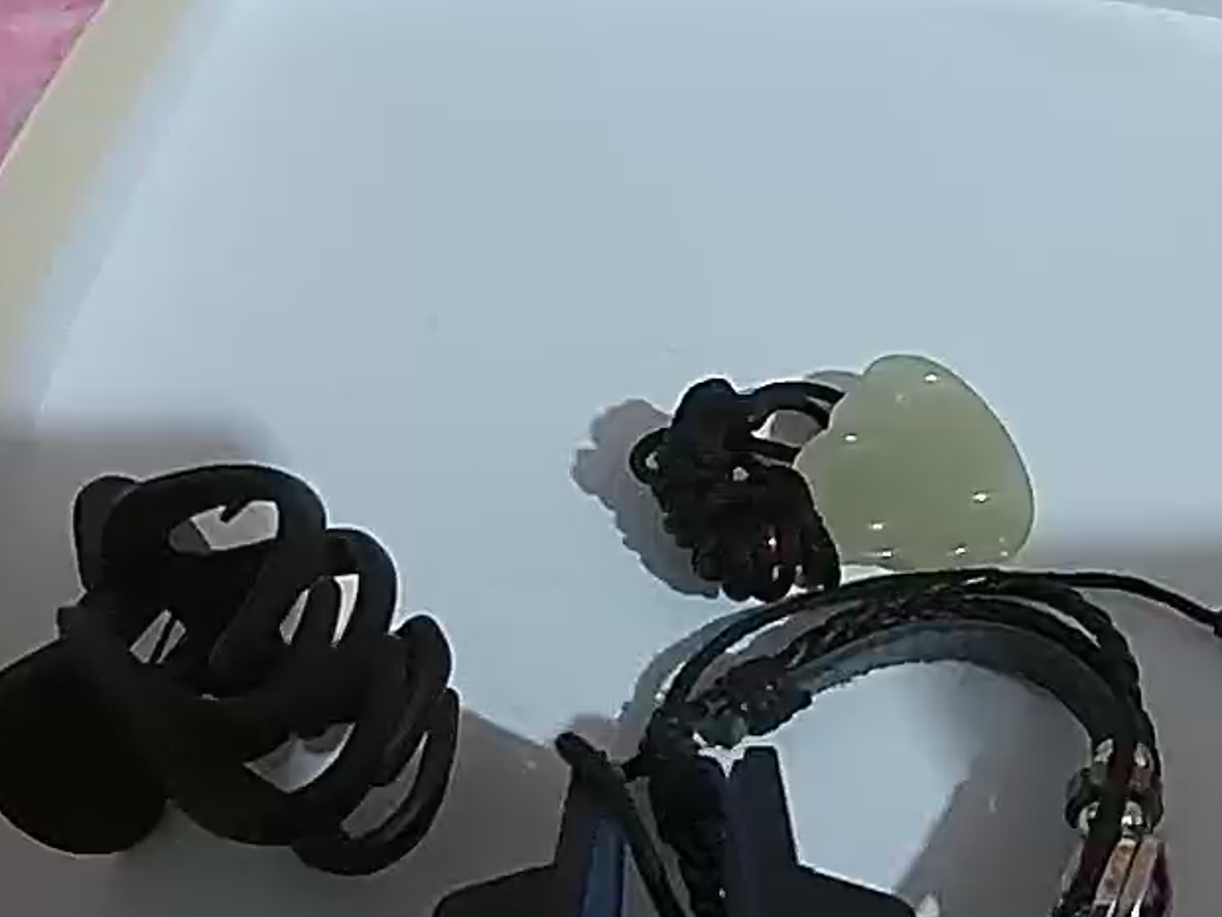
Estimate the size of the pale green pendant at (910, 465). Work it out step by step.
True size ≈ 3.0 cm
Opposite edges: (866, 372), (959, 565)
Size in the image = sqrt((959 - 866)^2 + (565 - 372)^2) = 214 px
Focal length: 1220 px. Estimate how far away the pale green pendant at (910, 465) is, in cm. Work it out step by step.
Depth = focal length * true size / size in the image = 1220 * 3.0 / 214 = 17.1 cm
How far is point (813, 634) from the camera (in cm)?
15.3
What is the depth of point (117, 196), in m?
0.202
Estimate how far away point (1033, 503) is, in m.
0.164
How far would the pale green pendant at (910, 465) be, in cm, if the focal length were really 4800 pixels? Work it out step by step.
Depth = focal length * true size / size in the image = 4800 * 3.0 / 214 = 67.3 cm
